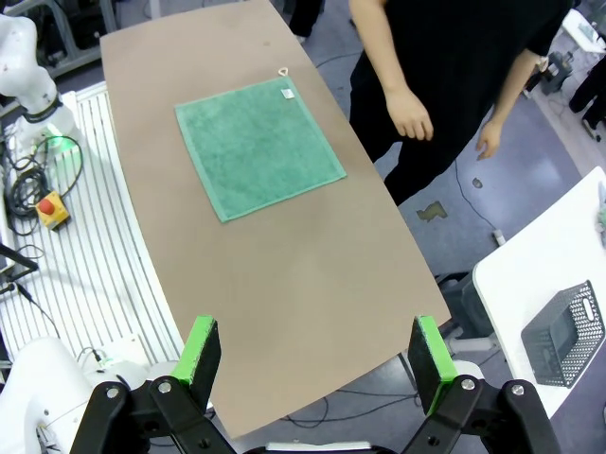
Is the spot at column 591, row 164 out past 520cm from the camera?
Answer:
Nope
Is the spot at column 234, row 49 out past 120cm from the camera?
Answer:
Nope
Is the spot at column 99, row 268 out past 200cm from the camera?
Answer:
Nope
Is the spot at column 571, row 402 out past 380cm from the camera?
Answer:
Nope
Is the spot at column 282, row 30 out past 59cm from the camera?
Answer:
Yep
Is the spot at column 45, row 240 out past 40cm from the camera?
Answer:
Yep
